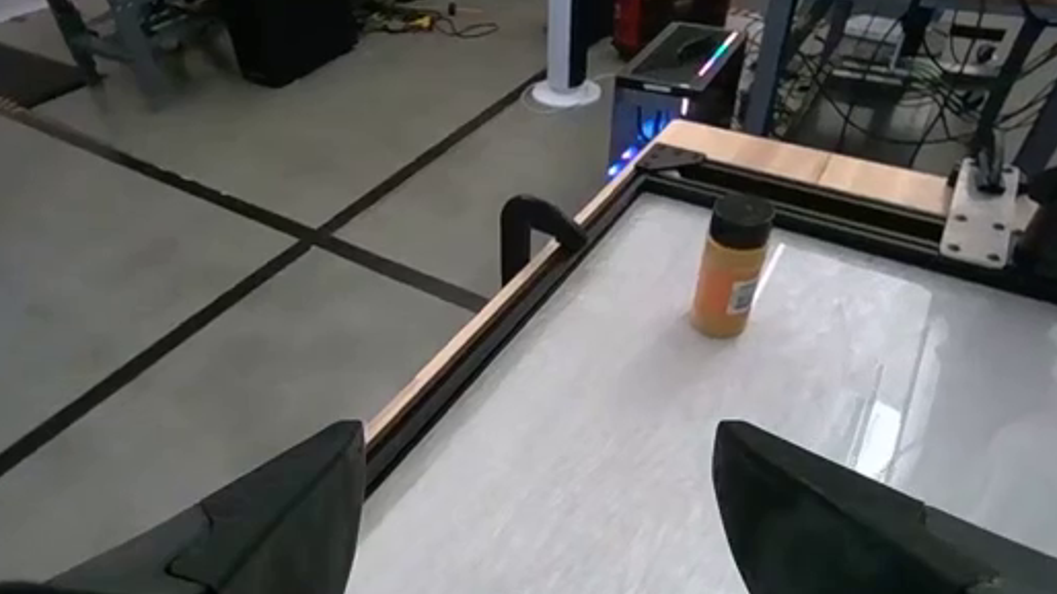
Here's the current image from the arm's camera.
> Is the orange jar more than 110mm wide, edge to edge?
a) Yes b) No
b) No
> How long is the orange jar at its longest point?
a) 17mm b) 32mm c) 62mm d) 118mm
d) 118mm
> Hey, which is nearer the camera, the black clamp or the orange jar?
a) the black clamp b) the orange jar
b) the orange jar
> Calculate the distance from the orange jar seen at (726, 268) to the black clamp seen at (525, 225).
a) 54mm b) 221mm c) 109mm d) 447mm
b) 221mm
